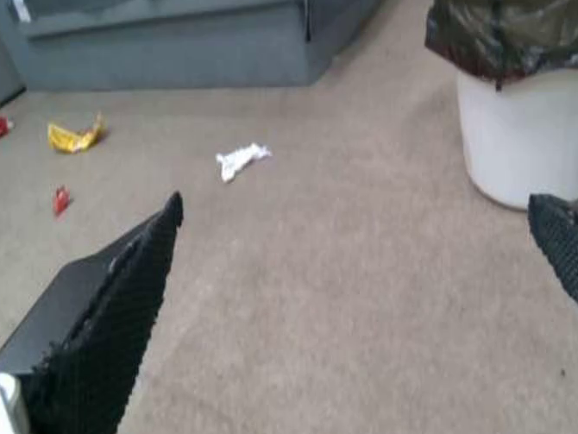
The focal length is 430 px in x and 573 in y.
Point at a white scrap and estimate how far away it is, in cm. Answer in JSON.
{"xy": [241, 160], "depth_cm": 91.1}
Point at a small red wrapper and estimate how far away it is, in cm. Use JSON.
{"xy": [60, 199], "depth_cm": 102.3}
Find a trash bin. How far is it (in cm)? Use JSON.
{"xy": [542, 88], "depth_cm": 51.9}
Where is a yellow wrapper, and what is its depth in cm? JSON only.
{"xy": [73, 137], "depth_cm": 124.5}
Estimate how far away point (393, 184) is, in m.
0.749
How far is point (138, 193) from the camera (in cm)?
94.8
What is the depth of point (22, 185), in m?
1.172
